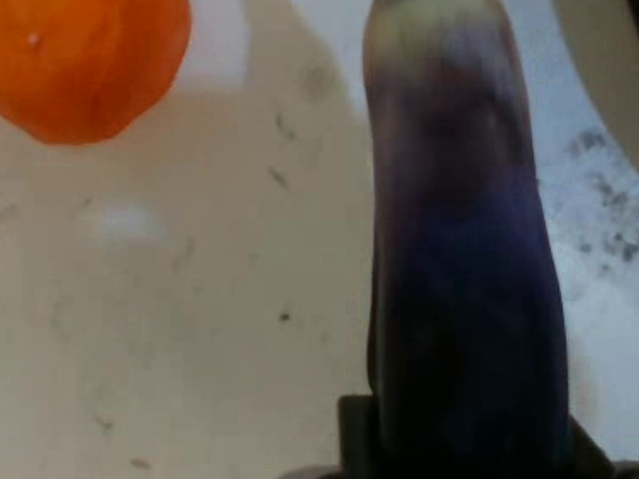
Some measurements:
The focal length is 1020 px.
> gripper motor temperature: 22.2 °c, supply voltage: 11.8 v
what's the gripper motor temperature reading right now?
the gripper motor temperature is 22.2 °c.
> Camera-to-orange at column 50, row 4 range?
approx. 8.7 in
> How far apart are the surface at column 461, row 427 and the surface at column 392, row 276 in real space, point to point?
approx. 1.0 in
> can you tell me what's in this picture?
a dark purple eggplant reaches up from the bottom edge over a pale surface, with a round orange fruit in the top left corner.
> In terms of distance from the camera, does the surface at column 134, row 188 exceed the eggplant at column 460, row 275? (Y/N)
Y
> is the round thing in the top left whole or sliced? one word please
whole
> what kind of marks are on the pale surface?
it has small dark specks and smudges scattered over it.
